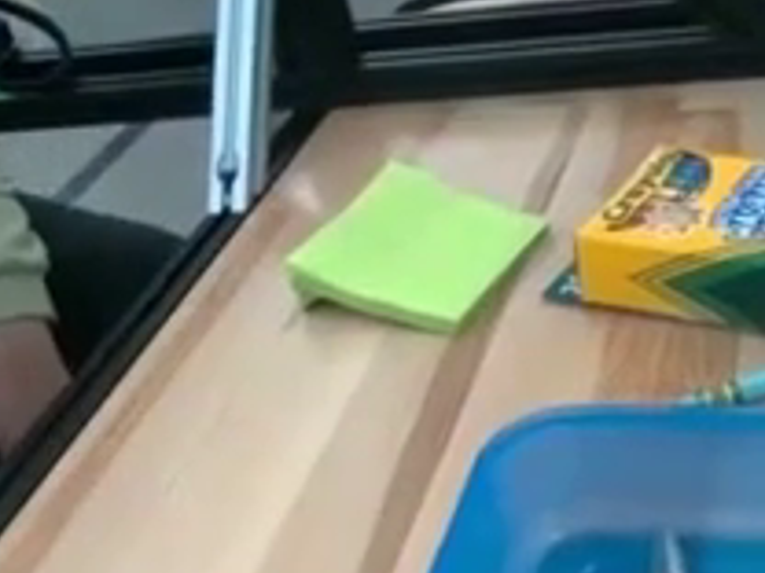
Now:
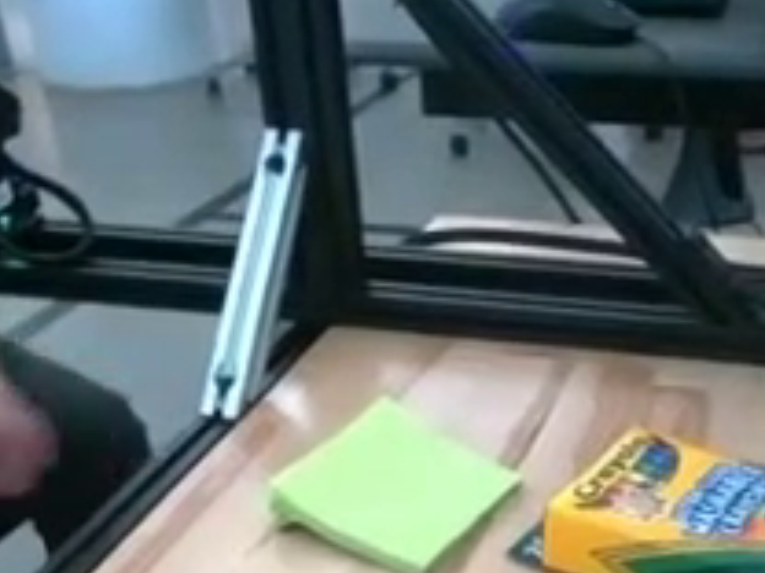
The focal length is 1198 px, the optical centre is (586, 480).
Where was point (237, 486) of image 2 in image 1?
[256, 275]
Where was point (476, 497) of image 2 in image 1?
[504, 247]
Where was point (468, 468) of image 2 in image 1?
[493, 220]
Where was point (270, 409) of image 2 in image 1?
[278, 198]
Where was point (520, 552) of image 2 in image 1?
[556, 293]
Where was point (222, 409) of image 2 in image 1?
[230, 204]
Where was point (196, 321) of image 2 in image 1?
[195, 127]
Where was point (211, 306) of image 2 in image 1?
[204, 106]
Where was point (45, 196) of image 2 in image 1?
[18, 25]
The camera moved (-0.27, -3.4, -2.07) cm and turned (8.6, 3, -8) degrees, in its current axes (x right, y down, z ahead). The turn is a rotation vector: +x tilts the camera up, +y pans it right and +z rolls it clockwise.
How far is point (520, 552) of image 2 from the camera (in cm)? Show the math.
Same point in image 1: (556, 293)
Lens distortion: small
With the camera's turn undone = (556, 293) rotated by (-8.6, -3, 8) degrees = (508, 467)
Shift in y = 467 - 552 = -85 px
Pixels from centre = 467 - 480 = -13 px
Depth = (focal length * move down - pixels from centre * move ahead) / shift = (1198 * (-3.4) - (-13) * (-2.07)) / (-85) = (-4073.2 - 26.91) / (-85) = -4100.11 / (-85) = 48.2 cm
